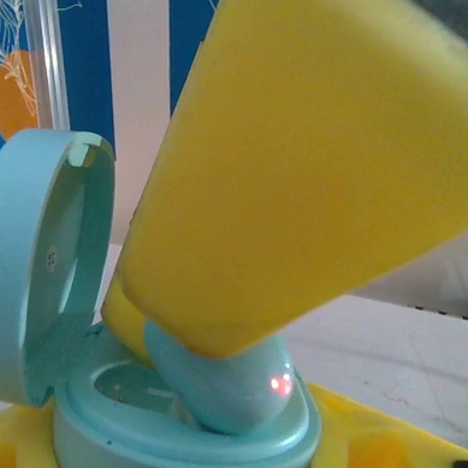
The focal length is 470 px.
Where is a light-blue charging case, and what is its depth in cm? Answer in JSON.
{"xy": [140, 464], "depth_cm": 5.5}
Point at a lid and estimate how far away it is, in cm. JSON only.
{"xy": [15, 276], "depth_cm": 5.6}
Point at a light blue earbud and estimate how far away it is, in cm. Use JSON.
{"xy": [212, 384], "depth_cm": 6.0}
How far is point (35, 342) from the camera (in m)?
0.081
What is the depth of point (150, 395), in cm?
6.7
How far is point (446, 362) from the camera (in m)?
0.540
